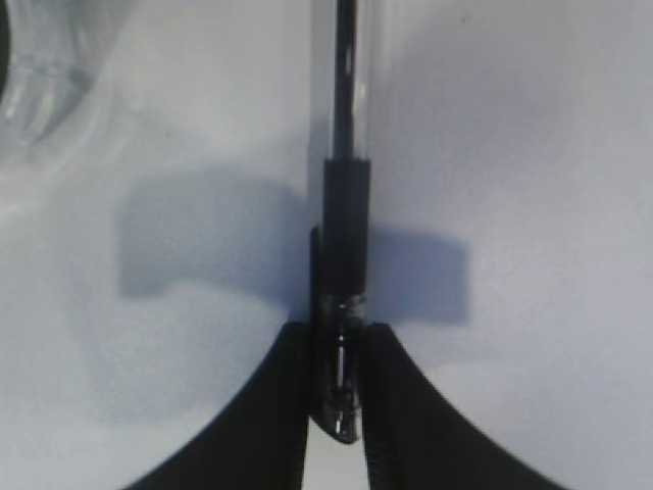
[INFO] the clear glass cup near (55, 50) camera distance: 4 inches
